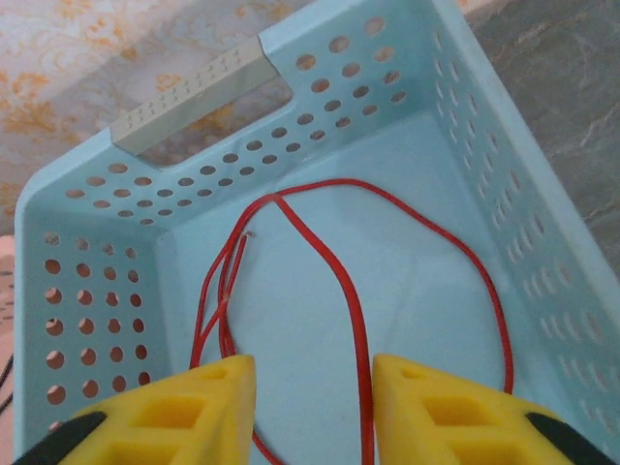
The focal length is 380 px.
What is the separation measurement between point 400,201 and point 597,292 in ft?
0.351

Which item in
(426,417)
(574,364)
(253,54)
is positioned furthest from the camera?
(253,54)

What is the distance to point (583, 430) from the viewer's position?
0.472 feet

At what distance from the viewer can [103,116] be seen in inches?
8.39

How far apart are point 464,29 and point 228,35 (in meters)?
0.118

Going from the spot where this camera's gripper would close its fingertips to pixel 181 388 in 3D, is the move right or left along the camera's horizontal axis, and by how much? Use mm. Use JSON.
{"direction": "left", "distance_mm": 26}

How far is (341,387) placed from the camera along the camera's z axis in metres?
0.184

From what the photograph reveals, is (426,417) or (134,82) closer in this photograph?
(426,417)

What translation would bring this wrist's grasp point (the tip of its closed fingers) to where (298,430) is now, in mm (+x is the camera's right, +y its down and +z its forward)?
(-8, 65, 94)

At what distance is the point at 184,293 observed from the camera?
0.232 m

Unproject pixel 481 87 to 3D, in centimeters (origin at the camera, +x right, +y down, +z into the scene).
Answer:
(4.9, -4.2, 11.0)

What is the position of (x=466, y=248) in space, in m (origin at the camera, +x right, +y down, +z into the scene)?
(0.070, 0.009, 0.173)

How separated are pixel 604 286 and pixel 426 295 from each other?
0.306ft

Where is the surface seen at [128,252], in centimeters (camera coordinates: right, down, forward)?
(-11.2, 1.4, 22.6)

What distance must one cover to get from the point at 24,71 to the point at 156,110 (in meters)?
0.074

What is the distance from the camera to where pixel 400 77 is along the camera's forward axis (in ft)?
0.562

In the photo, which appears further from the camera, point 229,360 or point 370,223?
point 370,223

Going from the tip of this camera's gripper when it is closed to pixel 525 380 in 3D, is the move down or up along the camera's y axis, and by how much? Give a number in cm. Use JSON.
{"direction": "down", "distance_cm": 2.8}

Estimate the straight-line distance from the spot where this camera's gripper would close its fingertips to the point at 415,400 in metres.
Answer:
0.031

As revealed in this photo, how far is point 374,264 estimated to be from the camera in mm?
191

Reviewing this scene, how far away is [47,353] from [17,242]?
0.054 meters

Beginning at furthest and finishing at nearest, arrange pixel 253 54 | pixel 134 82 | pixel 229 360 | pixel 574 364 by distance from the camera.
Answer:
pixel 134 82, pixel 253 54, pixel 574 364, pixel 229 360

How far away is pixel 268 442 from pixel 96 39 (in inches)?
8.29

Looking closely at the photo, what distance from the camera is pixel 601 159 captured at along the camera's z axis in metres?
0.167

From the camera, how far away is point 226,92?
158 millimetres

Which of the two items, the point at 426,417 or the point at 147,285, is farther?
the point at 147,285

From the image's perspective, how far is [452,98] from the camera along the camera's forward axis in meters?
0.146
